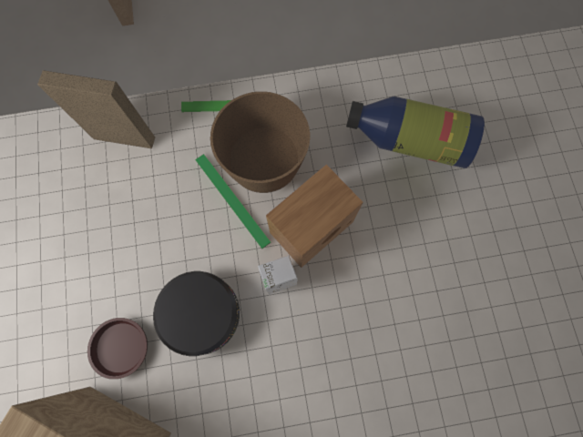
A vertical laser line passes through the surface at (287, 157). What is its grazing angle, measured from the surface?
90 degrees

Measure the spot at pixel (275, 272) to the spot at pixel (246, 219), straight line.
9 cm

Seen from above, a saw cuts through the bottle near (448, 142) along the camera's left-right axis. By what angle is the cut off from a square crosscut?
73 degrees

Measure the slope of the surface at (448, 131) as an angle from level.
19 degrees

